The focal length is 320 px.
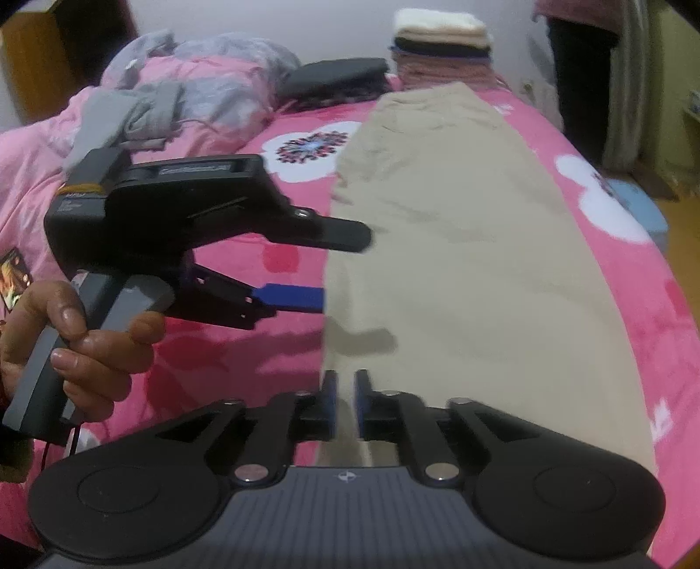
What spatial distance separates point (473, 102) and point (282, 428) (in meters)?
0.59

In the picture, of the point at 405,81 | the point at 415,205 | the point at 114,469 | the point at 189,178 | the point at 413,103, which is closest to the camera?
the point at 114,469

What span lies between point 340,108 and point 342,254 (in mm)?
566

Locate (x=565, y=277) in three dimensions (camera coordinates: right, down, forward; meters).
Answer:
(0.167, -0.018, 0.209)

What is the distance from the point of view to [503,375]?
0.18 m

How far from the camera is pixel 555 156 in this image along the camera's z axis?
0.35 meters

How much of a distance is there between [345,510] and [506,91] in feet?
2.83

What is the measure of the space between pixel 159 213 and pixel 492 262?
0.750 feet

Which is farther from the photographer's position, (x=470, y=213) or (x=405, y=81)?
(x=405, y=81)

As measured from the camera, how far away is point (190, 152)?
487 millimetres

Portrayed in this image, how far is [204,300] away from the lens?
0.650 feet

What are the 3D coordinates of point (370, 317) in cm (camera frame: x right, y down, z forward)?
(1.6, 1.3, 23.2)

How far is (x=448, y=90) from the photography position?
1.709 ft

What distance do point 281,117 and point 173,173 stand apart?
71.8cm

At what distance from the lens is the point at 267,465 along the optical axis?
6.1 cm

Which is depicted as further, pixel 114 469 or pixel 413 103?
pixel 413 103

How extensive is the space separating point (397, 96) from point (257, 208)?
22.85 inches

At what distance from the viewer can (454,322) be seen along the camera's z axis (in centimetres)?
21.2

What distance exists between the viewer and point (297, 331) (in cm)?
25.4

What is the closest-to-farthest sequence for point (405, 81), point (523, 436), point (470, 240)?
1. point (523, 436)
2. point (470, 240)
3. point (405, 81)

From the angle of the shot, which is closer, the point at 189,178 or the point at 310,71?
the point at 189,178

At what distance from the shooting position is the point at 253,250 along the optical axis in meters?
0.34

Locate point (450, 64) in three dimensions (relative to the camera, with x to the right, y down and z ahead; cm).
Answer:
(24.3, -55.4, 59.1)
